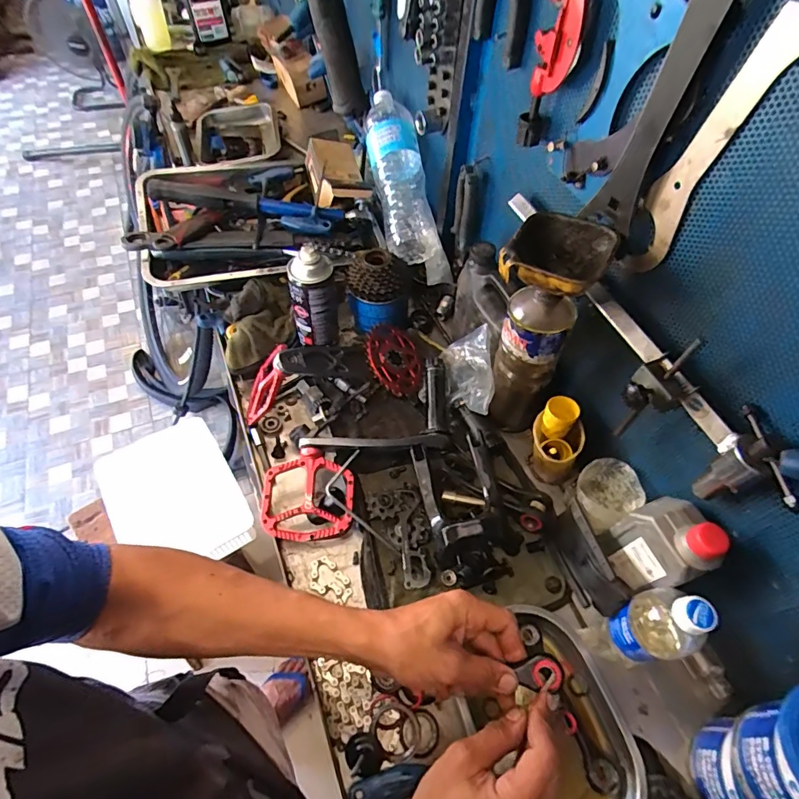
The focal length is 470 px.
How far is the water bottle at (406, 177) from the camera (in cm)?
80.2
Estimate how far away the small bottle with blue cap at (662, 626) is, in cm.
47.8
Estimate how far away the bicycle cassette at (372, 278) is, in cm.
71.8
